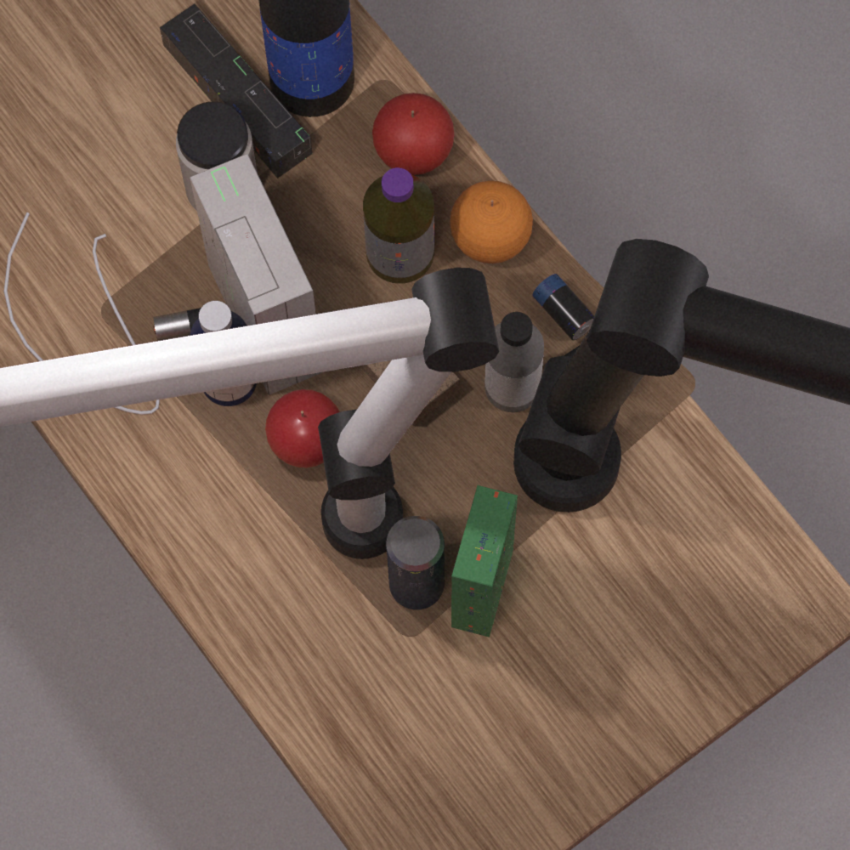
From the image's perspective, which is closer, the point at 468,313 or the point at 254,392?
the point at 468,313

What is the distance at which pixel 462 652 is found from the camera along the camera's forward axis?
2.431 m

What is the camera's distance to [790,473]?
330.5 cm

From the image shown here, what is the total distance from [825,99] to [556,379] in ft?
4.212

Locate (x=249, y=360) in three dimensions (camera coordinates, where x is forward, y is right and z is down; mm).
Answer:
(2022, -139, -51)

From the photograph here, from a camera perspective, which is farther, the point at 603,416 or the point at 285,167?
the point at 285,167

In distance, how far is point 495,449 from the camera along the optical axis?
250.1 centimetres

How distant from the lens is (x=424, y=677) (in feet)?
7.948

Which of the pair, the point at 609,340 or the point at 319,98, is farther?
the point at 319,98

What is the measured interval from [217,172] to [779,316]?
1.931 feet

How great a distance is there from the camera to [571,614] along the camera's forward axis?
244.3cm

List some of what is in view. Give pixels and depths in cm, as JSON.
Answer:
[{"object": "battery", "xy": [175, 324], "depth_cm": 252.2}]

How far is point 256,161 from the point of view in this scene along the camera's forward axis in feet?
8.574

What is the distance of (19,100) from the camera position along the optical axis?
263.9cm

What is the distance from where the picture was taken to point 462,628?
7.973ft

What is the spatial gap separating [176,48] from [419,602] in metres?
0.640

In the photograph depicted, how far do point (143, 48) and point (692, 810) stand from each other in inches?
46.31

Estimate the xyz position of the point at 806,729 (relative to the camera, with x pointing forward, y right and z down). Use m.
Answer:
(3.187, 0.476, 0.380)
